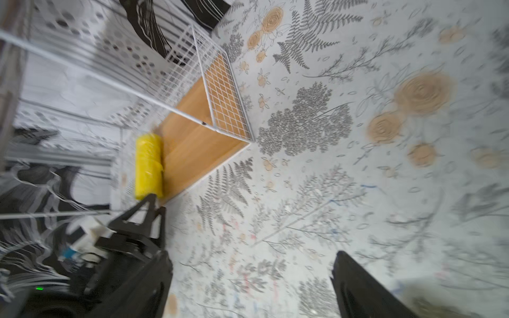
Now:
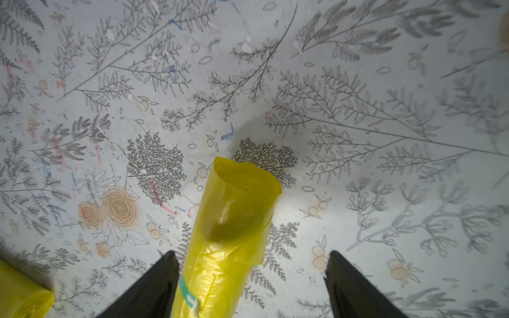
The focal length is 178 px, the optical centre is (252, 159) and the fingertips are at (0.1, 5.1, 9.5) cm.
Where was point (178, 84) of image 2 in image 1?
[340, 242]
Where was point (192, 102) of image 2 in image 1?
[355, 257]
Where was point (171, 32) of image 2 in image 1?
[331, 207]
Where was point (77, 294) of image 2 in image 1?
out of view
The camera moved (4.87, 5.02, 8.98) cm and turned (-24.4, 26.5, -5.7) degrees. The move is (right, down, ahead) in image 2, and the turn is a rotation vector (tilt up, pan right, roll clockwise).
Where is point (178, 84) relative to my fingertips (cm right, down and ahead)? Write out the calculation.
Same point in image 1: (340, 242)
Lens distortion: small, but non-square pixels can throw off triangulation
Depth by eye: about 14.1 cm
Right of the camera: about -5.8 cm
Down from the camera: about -5.5 cm
From the fingertips = (right, down, depth) - fingertips = (-5.8, -5.5, 14.1) - (0.1, 5.1, 9.5) = (-5.9, -10.6, 4.6) cm
Between the fingers? no
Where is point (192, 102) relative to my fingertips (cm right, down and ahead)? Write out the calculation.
Same point in image 1: (355, 257)
Lens distortion: small, but non-square pixels can throw off triangulation
Depth by eye: about 14.2 cm
Right of the camera: about -4.7 cm
Down from the camera: about -4.2 cm
From the fingertips = (right, down, depth) - fingertips = (-4.7, -4.2, 14.2) - (0.1, 5.1, 9.5) = (-4.8, -9.3, 4.7) cm
Between the fingers? no
